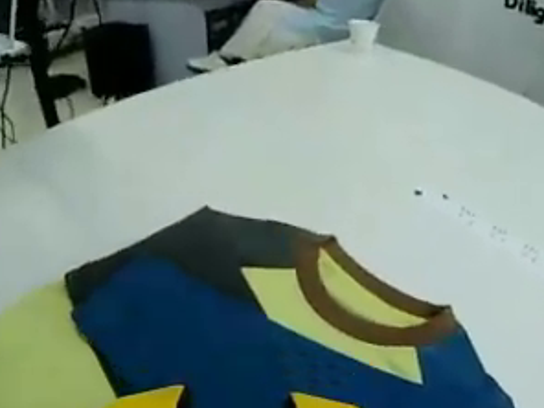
Work out how far the spot at x=131, y=296 is from the camera's viewpoint. (in cm)

Roughly 27.7 centimeters from the viewpoint.

Depth reading at the spot at x=74, y=81 (cm)?

280.1 centimeters, roughly.

If you measured from the camera, would the spot at x=394, y=407 or the spot at x=37, y=34 be closer?

The spot at x=394, y=407 sits closer.

Of the spot at x=394, y=217 and the spot at x=135, y=10, which one is farther from the camera?

I'd go with the spot at x=135, y=10.

Length of the straight line joining the spot at x=394, y=217 and the spot at x=135, y=10 (cm)?

Straight line: 251.3 centimeters.

depth of the spot at x=243, y=171
(in cm)

It's about 43.9 centimeters away.

Find the distance between the spot at x=37, y=34 and the spot at x=243, y=171. (in cm)

It's about 55.9 centimeters.

